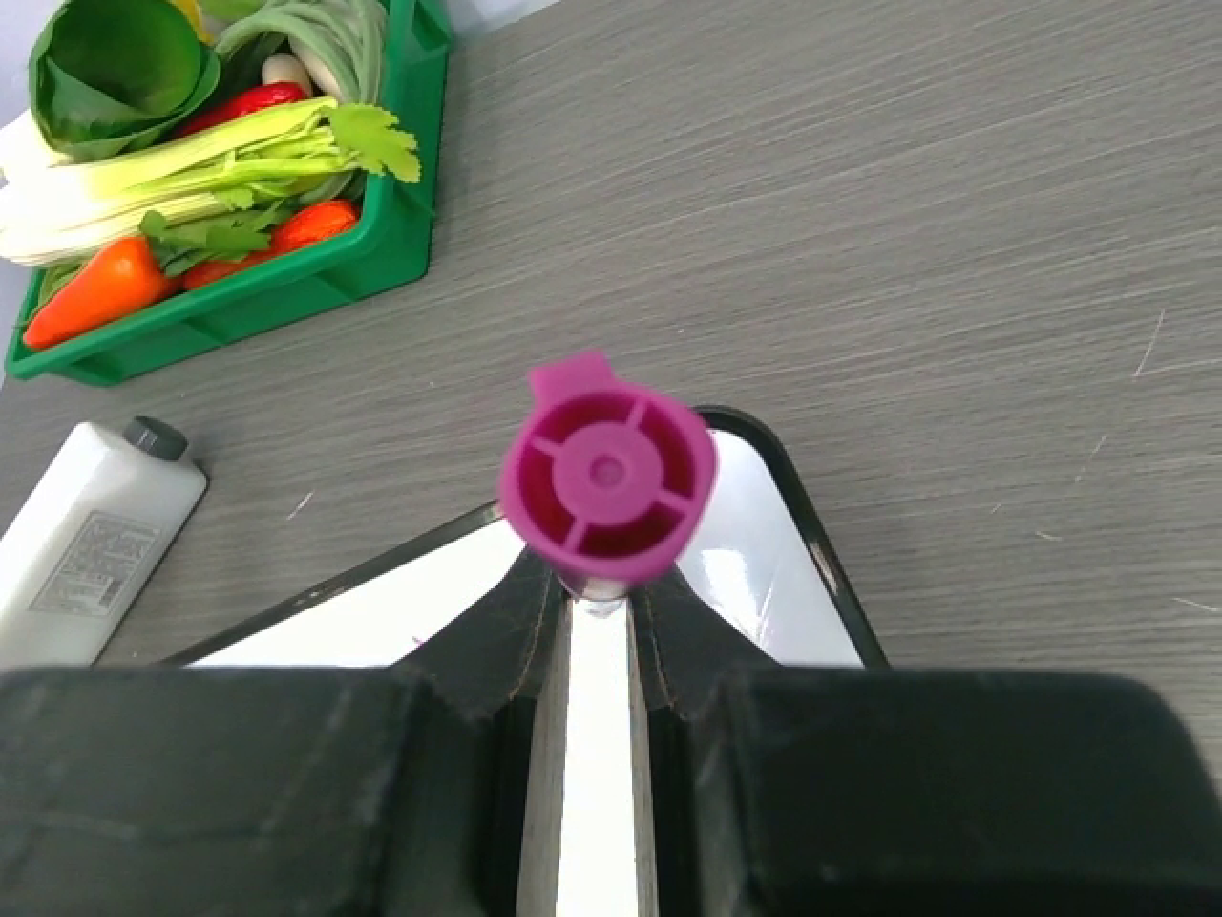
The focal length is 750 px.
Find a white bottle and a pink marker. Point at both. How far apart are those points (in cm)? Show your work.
White bottle: pixel (111, 501), depth ≈ 45.0 cm
Pink marker: pixel (608, 472), depth ≈ 6.2 cm
Offset in the image plane ≈ 30.6 cm
Depth offset = 45.0 - 6.2 = 38.8 cm
Distance = √(offset in the image plane² + depth offset²) = √(30.6² + 38.8²) = 49.4 cm
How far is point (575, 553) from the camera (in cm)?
6.3
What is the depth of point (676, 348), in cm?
36.3
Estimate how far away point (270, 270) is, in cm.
43.3
